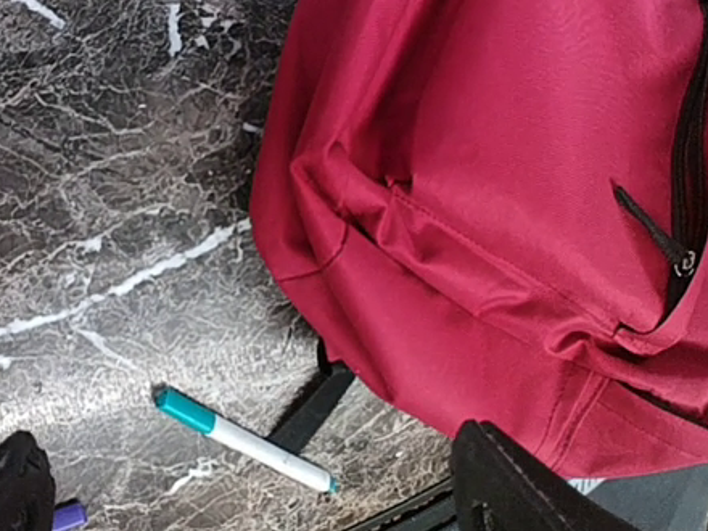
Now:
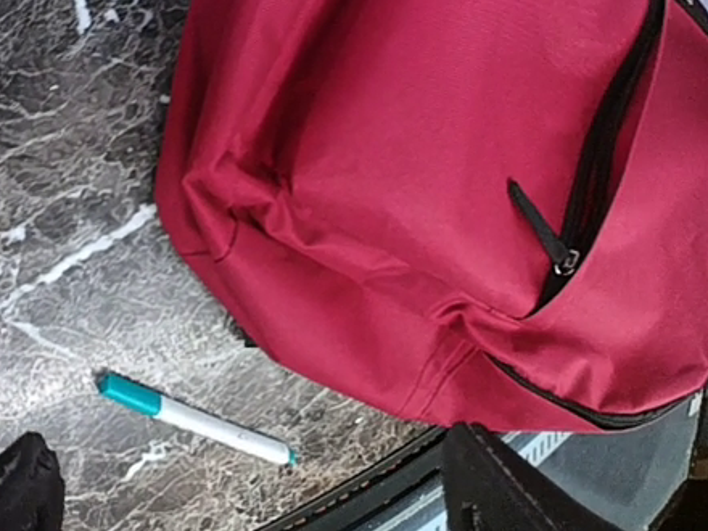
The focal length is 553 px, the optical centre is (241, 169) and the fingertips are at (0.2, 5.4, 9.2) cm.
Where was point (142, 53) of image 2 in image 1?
[229, 81]
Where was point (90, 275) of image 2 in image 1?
[161, 291]
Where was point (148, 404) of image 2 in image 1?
[202, 422]
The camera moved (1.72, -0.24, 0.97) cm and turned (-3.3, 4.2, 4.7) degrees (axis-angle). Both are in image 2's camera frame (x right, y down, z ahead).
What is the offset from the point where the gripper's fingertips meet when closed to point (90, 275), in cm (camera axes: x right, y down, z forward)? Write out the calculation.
Match in image 1: (161, 291)
Lens distortion: too large to triangulate
Depth by eye: about 24.7 cm
Right of the camera: about -7.0 cm
Down from the camera: about 4.9 cm
Offset = (right, down, depth) - fingertips = (-7.0, 4.9, 24.7) - (0.2, 5.4, 9.2) = (-7.2, -0.5, 15.5) cm
Would the fingertips close on that exact spot? no
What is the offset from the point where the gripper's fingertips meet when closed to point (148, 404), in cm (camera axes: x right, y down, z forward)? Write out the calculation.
Match in image 1: (202, 422)
Lens distortion: too large to triangulate
Depth by eye: about 25.0 cm
Right of the camera: about -4.5 cm
Down from the camera: about 11.4 cm
Offset = (right, down, depth) - fingertips = (-4.5, 11.4, 25.0) - (0.2, 5.4, 9.2) = (-4.7, 6.0, 15.8) cm
Would the fingertips close on that exact spot? no
